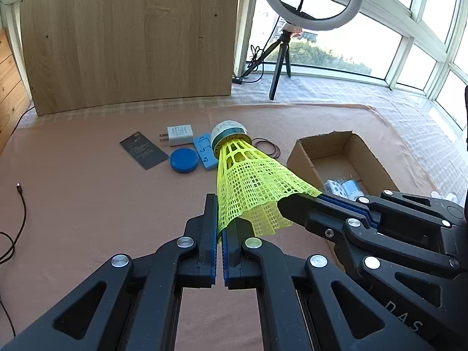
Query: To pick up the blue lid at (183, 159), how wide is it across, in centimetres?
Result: 4.9 centimetres
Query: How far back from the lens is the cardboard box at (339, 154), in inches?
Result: 16.4 inches
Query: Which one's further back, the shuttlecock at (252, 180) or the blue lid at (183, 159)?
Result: The blue lid
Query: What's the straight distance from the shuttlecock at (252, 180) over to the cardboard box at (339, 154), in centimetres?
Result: 39.8 centimetres
